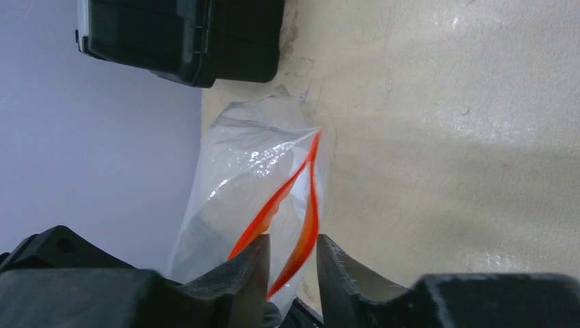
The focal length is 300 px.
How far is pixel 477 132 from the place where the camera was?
207 mm

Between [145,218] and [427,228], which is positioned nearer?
[427,228]

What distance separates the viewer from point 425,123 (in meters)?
0.24

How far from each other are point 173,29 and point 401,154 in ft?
0.84

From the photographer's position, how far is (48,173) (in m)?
0.50

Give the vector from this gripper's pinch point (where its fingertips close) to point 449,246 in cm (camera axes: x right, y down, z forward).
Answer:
(12.0, 2.4, 8.0)

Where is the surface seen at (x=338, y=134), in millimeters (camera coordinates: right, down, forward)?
(46, -34, 313)

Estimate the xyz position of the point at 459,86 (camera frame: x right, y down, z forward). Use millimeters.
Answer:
(120, -59, 215)

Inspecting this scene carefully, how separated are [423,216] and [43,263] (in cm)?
24.2

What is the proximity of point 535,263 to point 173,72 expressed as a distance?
0.36 meters

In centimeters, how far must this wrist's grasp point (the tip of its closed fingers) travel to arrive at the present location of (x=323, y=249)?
3.4

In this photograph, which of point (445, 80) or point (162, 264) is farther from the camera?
point (162, 264)

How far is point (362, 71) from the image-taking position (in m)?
0.28

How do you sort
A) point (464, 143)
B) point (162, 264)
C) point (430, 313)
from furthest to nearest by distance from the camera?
point (162, 264) → point (464, 143) → point (430, 313)

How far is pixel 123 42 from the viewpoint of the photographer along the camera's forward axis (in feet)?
0.92

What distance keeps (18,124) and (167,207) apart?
0.930 ft

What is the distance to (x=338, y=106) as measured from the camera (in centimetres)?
31.1

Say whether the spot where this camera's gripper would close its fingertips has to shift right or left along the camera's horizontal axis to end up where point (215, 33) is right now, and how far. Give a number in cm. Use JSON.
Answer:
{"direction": "left", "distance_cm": 8.1}

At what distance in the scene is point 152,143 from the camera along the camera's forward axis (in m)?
0.59

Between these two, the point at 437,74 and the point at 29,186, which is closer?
the point at 437,74

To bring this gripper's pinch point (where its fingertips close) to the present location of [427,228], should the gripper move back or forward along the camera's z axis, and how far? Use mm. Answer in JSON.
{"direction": "forward", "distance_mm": 93}

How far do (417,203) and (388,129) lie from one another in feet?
0.23

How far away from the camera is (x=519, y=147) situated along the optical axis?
18.8 cm

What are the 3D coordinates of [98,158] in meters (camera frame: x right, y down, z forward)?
(-0.364, -0.018, 0.543)

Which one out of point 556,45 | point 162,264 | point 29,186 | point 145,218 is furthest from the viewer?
point 162,264

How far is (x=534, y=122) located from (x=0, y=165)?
0.68 metres

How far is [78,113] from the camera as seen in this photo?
1.681 feet
